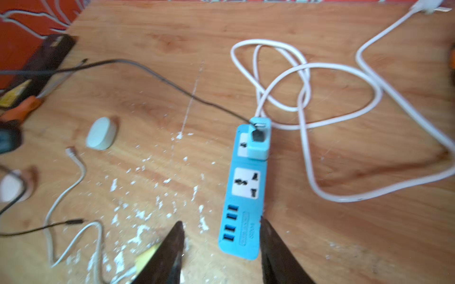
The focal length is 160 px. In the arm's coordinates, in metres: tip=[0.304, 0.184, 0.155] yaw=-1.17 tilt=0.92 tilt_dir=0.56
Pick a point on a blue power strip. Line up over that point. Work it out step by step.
Blue power strip: pixel (244, 202)
Where the gripper would land: (241, 223)
Offset right in the image: about 0.004 m
Offset up in the image: about 0.023 m
Image right, in the arm's axes = (cos(yaw), sin(yaw)) = (cos(-1.17), sin(-1.17)) = (0.390, -0.921)
Image up, in the arm's axes = (-sin(yaw), cos(yaw)) = (0.921, 0.390)
Move = offset right * image right + offset up * image up = 0.004 * (0.390, -0.921) + 0.023 * (0.921, 0.390) = (0.023, 0.005) m
Target = tip + move = (0.304, 0.184) + (0.023, 0.005) = (0.327, 0.189) m
Length of the move = sqrt(0.023^2 + 0.005^2) = 0.024 m
Lined up before moving (within 0.02 m)? 0.024 >= 0.02, so no
